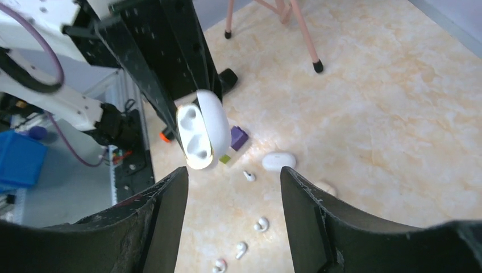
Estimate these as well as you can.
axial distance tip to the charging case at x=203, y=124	4.6 cm
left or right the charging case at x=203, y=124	left
